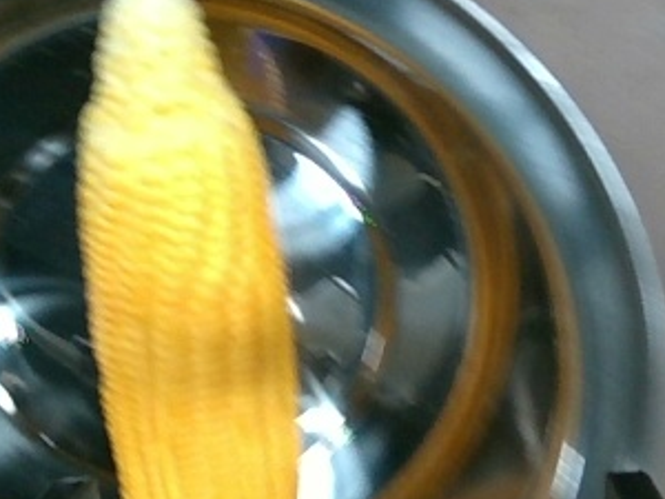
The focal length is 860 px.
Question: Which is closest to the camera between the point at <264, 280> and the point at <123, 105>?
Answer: The closer one is the point at <123, 105>.

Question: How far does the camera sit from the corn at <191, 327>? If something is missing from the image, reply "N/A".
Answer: Around 21.3 cm.

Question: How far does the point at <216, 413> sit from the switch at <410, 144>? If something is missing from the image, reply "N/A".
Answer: N/A

